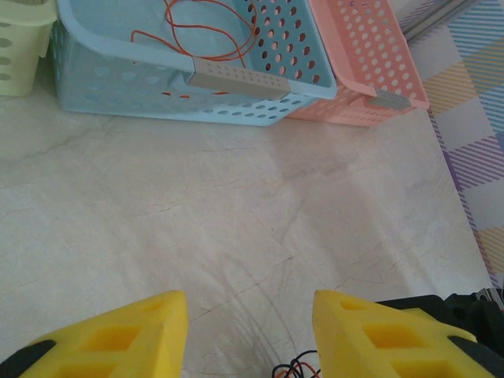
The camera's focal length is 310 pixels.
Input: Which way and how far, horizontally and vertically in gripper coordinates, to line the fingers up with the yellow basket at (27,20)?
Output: Left by 9.4 cm, then up by 8.0 cm
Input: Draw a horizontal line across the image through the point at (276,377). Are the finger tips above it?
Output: Yes
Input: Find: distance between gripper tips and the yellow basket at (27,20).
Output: 14.7 cm
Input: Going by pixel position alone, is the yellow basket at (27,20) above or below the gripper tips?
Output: Above
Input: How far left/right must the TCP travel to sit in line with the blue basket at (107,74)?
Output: Left by 7.9 cm
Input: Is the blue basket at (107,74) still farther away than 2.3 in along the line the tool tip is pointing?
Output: Yes
